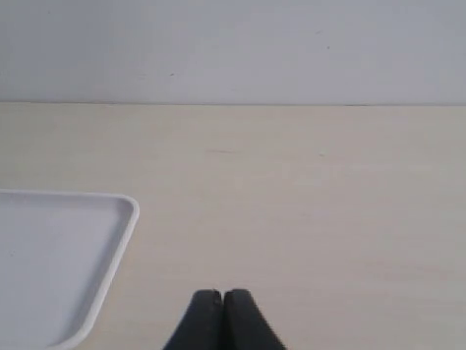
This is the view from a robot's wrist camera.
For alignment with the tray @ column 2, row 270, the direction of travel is left.
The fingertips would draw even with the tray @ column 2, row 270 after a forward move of 24.8 cm.
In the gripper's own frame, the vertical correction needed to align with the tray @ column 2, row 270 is 12.5 cm down.
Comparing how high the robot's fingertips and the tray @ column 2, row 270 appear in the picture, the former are lower.
